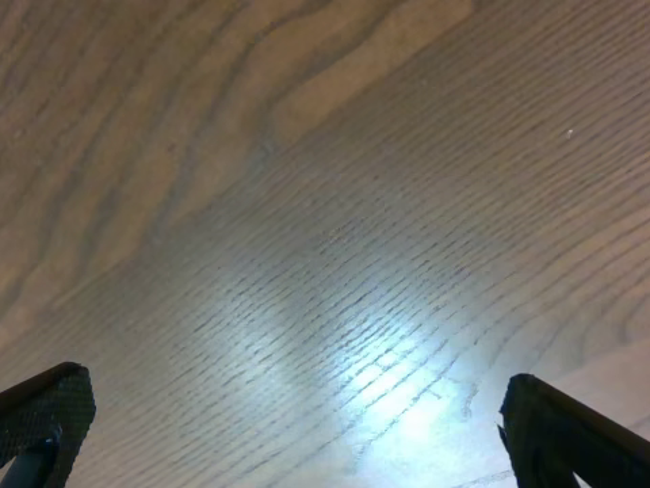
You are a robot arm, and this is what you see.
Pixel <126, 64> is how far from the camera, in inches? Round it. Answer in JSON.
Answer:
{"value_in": 7}
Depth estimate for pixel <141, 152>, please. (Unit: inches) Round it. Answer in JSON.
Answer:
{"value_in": 8}
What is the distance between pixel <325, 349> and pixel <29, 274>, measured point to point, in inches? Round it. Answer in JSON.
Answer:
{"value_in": 6}
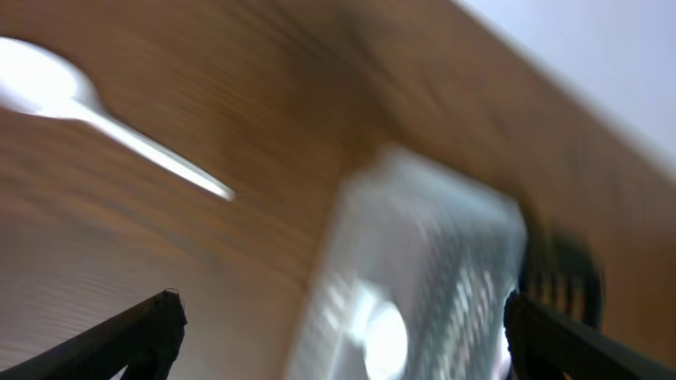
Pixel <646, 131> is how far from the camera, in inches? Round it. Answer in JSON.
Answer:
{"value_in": 19}
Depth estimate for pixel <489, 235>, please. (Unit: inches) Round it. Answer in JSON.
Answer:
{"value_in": 11}
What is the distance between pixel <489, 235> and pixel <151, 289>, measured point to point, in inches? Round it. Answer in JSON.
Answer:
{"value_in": 10}
